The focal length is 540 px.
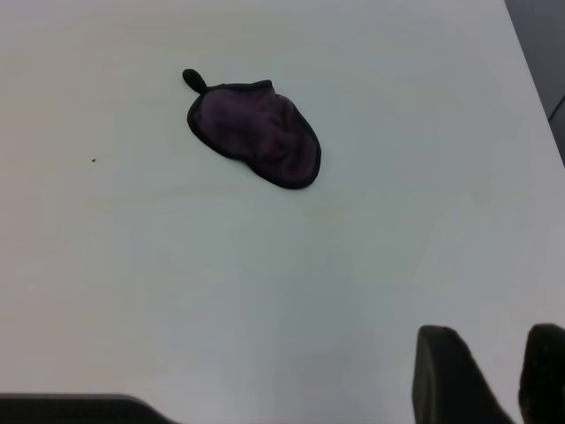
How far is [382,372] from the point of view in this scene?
48.0 cm

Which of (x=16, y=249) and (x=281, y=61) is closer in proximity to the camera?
(x=16, y=249)

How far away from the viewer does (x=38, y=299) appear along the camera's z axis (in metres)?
0.495

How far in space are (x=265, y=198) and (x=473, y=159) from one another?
0.245 m

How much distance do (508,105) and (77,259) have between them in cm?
52.6

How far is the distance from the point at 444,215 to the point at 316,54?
271mm

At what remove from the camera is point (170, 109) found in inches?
24.57

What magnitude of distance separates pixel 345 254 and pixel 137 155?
24.9cm

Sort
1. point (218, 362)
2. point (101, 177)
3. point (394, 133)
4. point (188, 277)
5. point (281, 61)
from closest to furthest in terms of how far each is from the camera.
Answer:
point (218, 362) → point (188, 277) → point (101, 177) → point (394, 133) → point (281, 61)

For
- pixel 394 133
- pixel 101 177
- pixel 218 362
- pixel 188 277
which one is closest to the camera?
pixel 218 362

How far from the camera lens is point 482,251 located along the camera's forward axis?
0.551 m

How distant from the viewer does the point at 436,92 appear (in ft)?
2.190

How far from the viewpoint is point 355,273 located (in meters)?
0.529

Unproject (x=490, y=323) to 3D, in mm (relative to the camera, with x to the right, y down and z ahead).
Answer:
(200, 101, 511)

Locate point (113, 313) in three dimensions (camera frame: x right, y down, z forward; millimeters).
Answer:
(-150, 88, 492)

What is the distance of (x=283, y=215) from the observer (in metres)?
0.559

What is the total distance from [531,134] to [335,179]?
0.249 meters

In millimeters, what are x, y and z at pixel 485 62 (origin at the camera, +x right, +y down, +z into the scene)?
(268, -200, 701)

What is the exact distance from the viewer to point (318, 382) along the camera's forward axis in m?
0.471

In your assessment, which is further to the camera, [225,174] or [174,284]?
[225,174]

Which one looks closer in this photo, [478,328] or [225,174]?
[478,328]

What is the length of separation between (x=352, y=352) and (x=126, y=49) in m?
0.458

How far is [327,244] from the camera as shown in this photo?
0.544 metres
